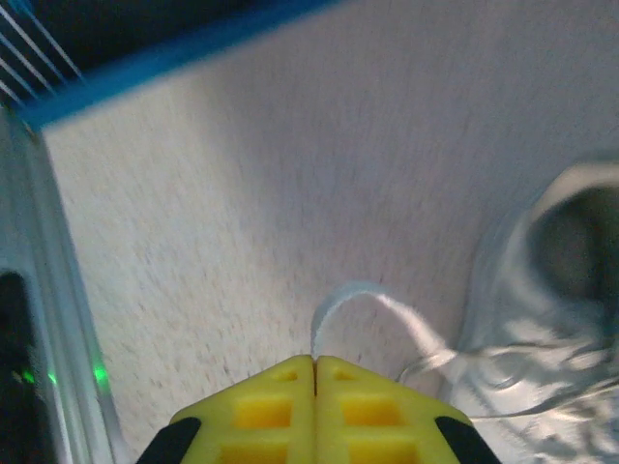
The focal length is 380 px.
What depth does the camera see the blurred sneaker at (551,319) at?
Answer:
193 mm
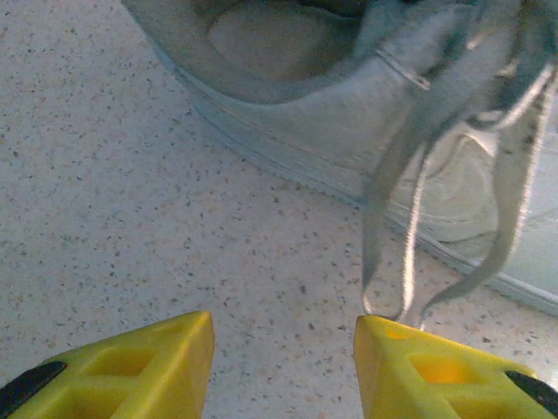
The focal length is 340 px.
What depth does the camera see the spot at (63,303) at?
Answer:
205 mm
